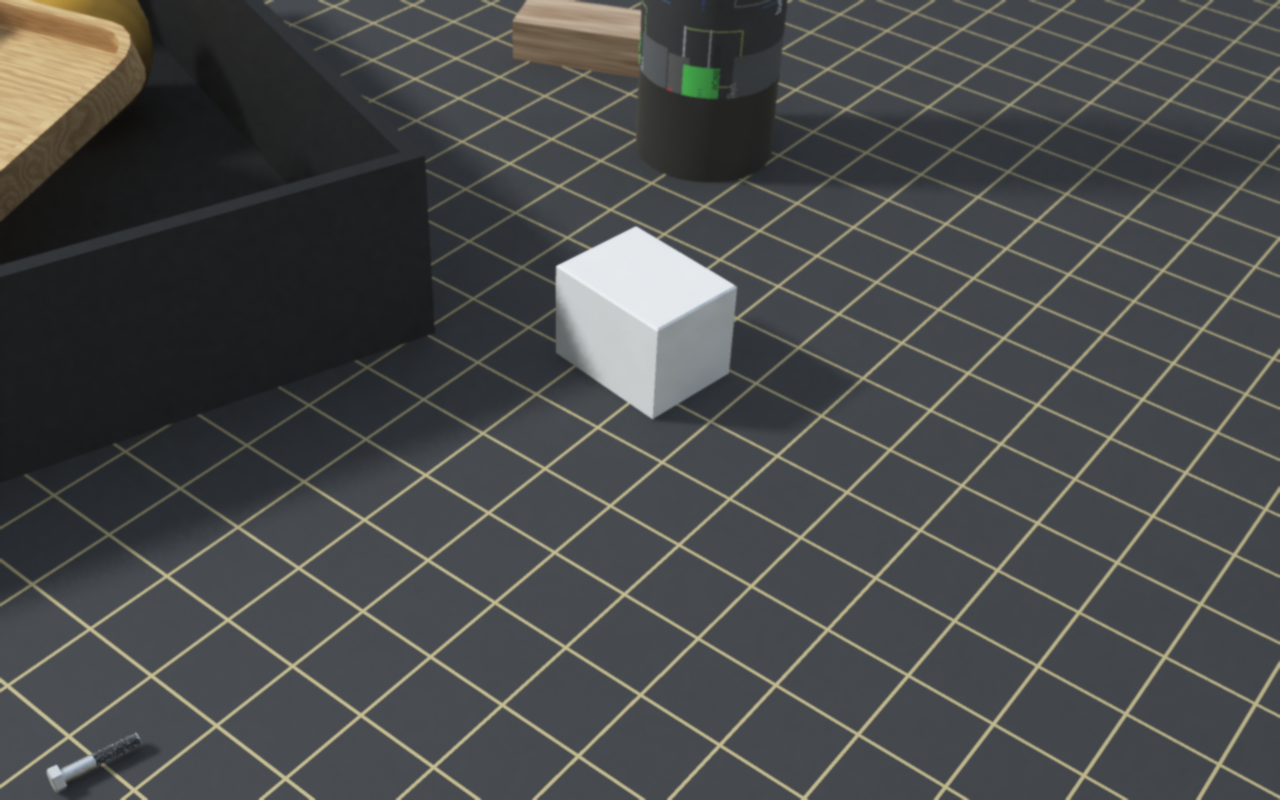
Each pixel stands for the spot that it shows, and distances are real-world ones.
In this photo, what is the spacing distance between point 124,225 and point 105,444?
0.13 m

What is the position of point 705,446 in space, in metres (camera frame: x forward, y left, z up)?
(0.525, -0.022, -0.016)

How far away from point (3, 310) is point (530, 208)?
0.23 metres

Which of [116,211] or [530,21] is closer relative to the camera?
[116,211]

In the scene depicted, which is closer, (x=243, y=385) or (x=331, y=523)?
(x=331, y=523)

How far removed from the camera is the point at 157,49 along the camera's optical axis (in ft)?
2.38

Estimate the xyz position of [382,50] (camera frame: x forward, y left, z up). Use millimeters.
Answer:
(740, 124, 168)

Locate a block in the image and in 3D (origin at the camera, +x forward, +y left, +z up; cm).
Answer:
(578, 36), at (72.3, 2.9, 17.0)

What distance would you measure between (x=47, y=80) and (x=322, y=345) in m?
0.15

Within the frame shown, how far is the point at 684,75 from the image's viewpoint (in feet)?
2.06

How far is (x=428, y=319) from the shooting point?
56.3cm

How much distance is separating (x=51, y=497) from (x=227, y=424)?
0.202 ft

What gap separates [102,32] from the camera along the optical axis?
0.58 meters

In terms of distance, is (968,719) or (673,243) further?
(673,243)

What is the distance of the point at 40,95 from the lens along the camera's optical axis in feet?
1.88

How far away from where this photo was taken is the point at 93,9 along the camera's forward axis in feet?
2.04

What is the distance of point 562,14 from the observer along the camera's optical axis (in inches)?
28.88

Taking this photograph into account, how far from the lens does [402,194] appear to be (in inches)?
20.66
